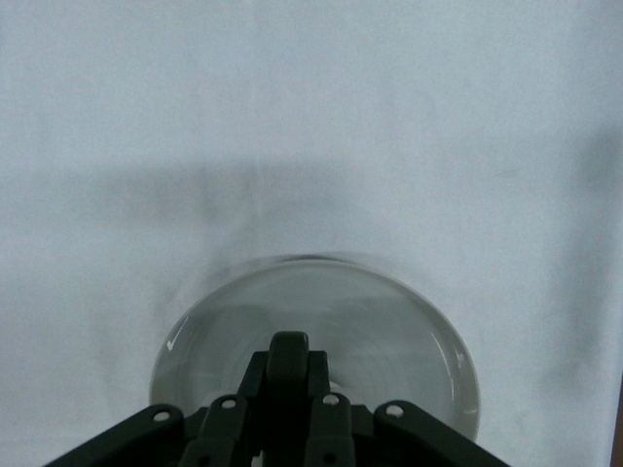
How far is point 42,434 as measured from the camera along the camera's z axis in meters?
0.24

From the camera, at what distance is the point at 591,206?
0.655 ft

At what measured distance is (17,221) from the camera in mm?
209

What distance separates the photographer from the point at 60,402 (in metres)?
0.23

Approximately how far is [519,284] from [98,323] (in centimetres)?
24.4

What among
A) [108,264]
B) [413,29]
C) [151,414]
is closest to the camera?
[151,414]

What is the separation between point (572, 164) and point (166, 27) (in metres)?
0.22

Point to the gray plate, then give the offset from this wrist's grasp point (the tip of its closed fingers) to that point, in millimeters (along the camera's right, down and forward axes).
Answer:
(399,331), offset (59, -6, 48)

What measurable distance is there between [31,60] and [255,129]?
4.70 inches

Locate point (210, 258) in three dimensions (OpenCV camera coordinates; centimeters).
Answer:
(-5.8, 1.3, 21.1)

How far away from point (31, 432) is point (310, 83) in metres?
0.27

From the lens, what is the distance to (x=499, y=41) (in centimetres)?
18.4

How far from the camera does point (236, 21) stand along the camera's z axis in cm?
18.5

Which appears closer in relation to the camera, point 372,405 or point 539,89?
point 539,89

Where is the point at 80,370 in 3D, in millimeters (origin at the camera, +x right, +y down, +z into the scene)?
(-142, 82, 227)

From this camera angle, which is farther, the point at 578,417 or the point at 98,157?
the point at 578,417

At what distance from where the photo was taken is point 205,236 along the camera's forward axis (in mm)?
208

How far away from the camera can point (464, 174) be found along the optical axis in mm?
198
